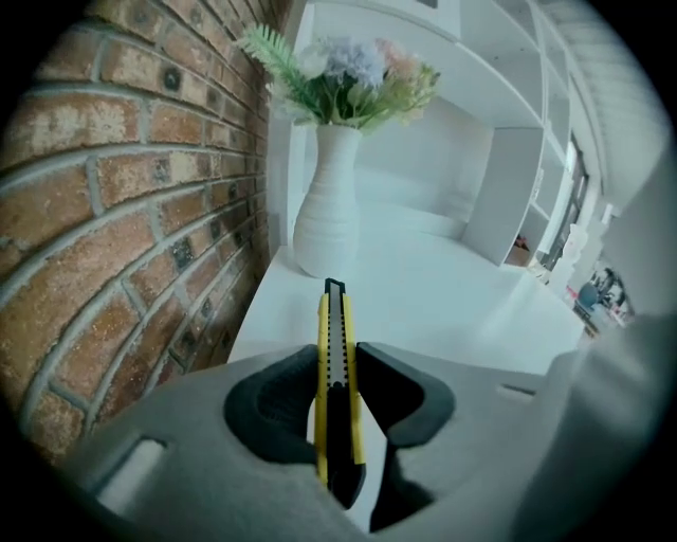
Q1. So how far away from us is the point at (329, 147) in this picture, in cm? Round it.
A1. Depth: 16 centimeters.

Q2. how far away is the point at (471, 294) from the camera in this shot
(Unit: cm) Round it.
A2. I'd say 26 centimeters.

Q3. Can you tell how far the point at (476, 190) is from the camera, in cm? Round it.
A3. The point at (476, 190) sits about 60 centimeters away.

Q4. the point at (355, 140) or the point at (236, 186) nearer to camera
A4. the point at (355, 140)

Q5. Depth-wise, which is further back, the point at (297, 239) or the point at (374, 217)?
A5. The point at (374, 217), it's more distant.

